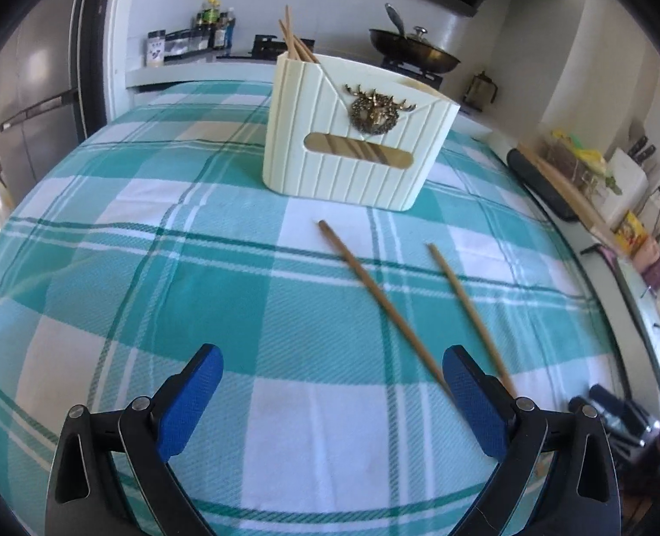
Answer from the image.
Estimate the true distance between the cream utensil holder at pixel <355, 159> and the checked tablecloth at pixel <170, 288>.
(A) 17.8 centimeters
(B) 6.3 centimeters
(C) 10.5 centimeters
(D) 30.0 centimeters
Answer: A
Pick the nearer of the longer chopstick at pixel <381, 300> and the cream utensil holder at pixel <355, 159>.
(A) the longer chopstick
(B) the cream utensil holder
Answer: A
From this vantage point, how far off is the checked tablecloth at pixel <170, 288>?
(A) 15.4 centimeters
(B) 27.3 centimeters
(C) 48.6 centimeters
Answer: A
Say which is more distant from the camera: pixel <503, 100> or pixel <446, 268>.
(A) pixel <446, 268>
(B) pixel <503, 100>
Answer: B
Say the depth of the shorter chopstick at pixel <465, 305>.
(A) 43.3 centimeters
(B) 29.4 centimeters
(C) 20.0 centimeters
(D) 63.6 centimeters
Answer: C
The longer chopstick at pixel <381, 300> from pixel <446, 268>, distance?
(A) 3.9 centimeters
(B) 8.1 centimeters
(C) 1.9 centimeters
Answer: B
